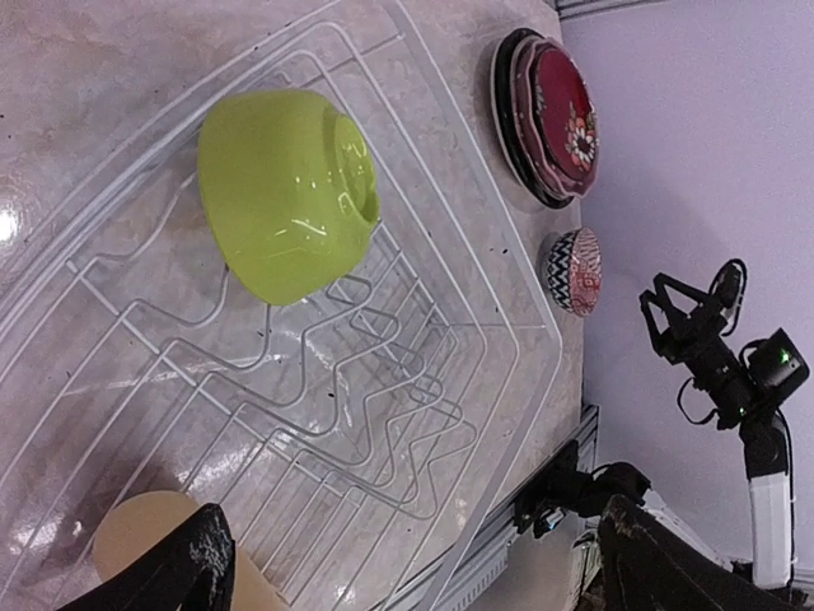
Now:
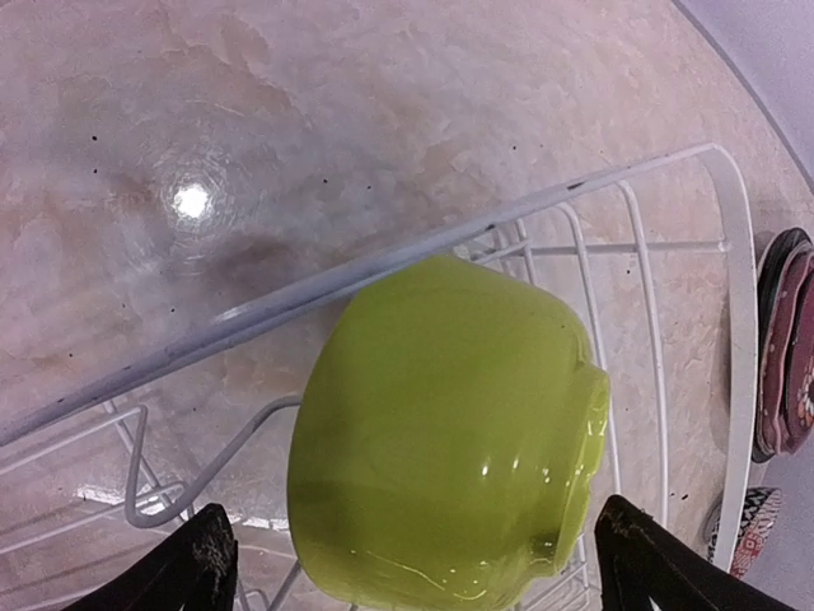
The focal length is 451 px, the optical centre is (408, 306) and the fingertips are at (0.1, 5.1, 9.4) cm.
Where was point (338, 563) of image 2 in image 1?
[244, 233]
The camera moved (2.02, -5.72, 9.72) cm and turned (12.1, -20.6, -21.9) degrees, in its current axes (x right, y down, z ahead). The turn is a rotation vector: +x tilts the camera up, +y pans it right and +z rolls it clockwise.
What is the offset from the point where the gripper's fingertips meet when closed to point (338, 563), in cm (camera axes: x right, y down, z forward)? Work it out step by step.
Match in image 1: (244, 233)
Lens distortion: too large to triangulate
Depth ≈ 8.8 cm
Right of the camera ≈ -1.6 cm
Down from the camera ≈ 5.7 cm
From the fingertips = (right, down, depth) - fingertips = (-1.6, 5.7, 8.8) - (0.1, 5.1, 9.4) = (-1.7, 0.6, -0.6) cm
Would closing now pinch that exact spot? yes
